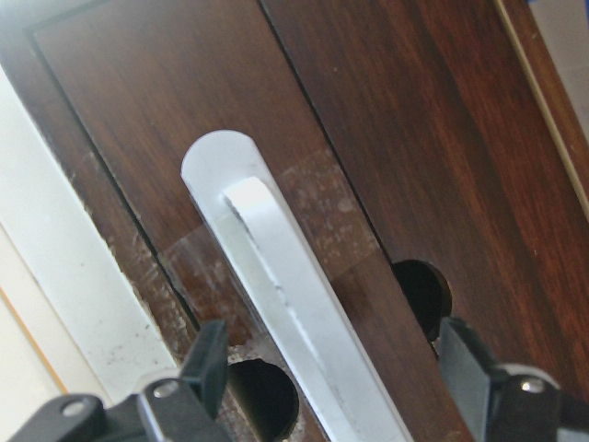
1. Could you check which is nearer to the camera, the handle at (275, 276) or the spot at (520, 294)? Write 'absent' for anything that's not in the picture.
the handle at (275, 276)
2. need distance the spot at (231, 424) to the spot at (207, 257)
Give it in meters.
about 0.066 m
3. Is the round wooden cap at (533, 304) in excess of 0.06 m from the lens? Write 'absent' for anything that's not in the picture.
absent
